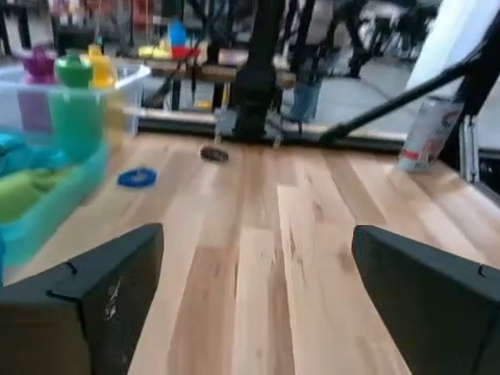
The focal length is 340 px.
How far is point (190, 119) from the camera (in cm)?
79.1
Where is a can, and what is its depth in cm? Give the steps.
Pixel: (441, 110)
Edge pixels: (413, 170), (446, 98)
Size in the image = √((446 − 413)² + (170 − 98)²) = 79 px
Actual size ≈ 16.0 cm
Distance from the camera = focal length × actual size / size in the image = 340 × 16.0 / 79 = 68.9 cm
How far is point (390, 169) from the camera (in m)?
0.732
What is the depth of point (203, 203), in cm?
52.8
